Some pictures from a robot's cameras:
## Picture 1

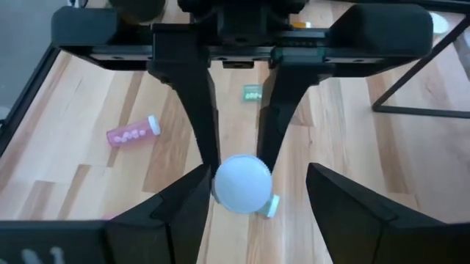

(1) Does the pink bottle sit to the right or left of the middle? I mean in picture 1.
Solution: left
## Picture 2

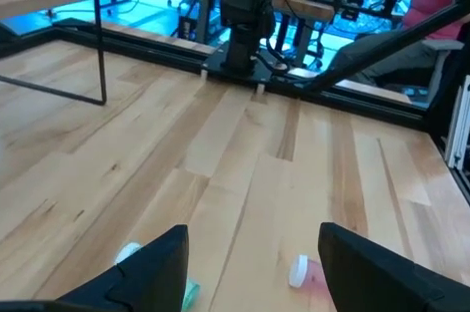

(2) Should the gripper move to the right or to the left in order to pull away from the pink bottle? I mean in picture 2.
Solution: left
